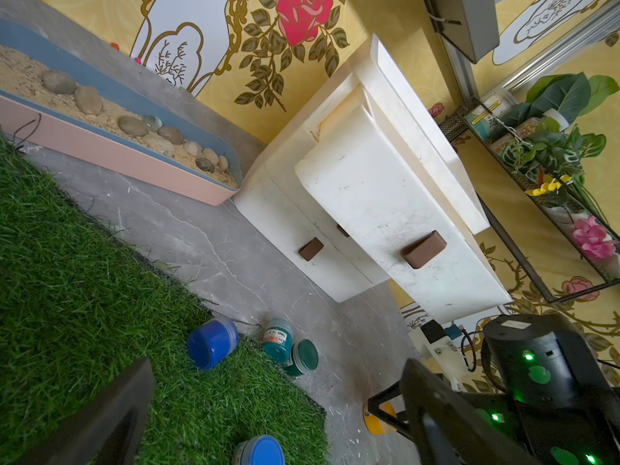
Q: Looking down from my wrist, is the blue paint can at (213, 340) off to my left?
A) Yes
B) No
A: A
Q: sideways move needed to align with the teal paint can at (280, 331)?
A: right: 0.8 centimeters
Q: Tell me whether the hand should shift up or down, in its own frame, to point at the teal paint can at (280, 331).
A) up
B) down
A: B
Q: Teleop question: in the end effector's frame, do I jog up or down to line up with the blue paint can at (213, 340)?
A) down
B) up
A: A
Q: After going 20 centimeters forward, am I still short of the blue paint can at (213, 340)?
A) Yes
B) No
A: B
